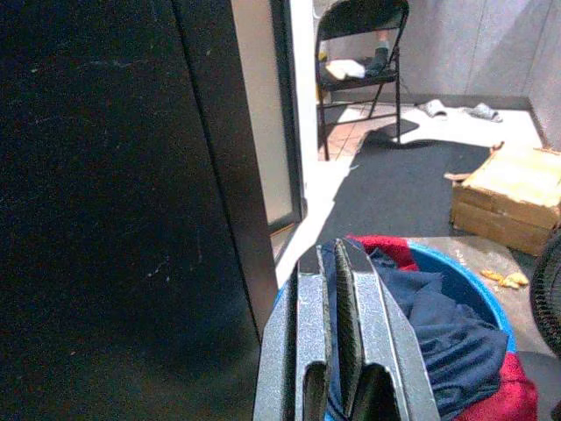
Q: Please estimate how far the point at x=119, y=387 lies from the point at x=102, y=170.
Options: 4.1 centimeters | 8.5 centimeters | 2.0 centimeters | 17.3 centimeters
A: 17.3 centimeters
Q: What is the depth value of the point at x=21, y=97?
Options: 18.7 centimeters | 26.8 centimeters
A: 18.7 centimeters
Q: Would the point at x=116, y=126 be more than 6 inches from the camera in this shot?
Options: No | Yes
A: Yes
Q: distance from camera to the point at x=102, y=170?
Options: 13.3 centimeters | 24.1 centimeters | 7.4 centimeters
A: 24.1 centimeters
